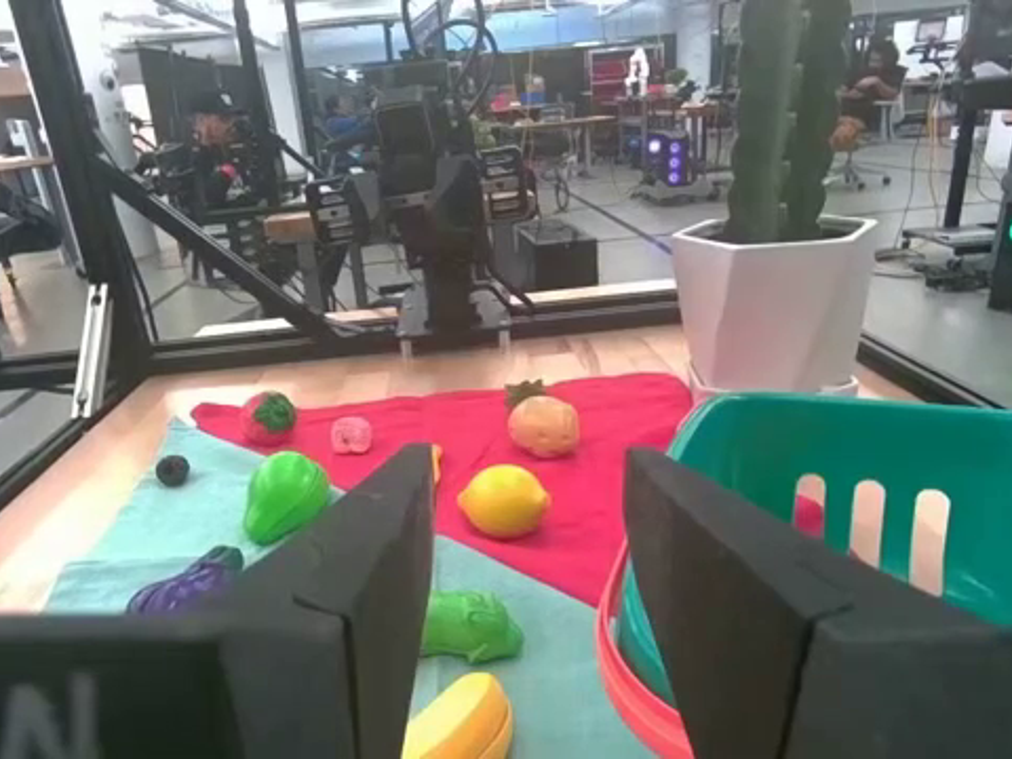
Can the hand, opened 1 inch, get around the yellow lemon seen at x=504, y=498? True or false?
false
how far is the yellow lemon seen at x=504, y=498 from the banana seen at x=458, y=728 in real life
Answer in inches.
6.3
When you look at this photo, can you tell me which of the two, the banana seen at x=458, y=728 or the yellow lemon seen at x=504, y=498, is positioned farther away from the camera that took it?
yellow lemon
